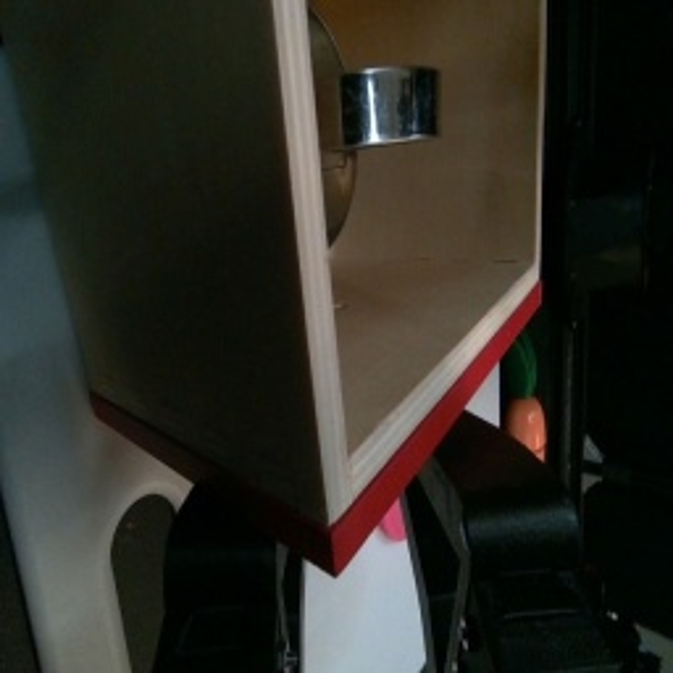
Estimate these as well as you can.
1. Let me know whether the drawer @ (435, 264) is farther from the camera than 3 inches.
Yes.
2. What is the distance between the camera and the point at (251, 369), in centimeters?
The camera is 6.4 centimeters from the point at (251, 369).
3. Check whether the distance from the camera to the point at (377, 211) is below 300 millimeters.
Yes.
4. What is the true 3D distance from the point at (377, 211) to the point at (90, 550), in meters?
About 0.121 meters, straight-line.
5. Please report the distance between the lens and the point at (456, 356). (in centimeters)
Looks like 8.6 centimeters.
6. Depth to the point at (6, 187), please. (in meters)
Somewhere near 0.102 meters.
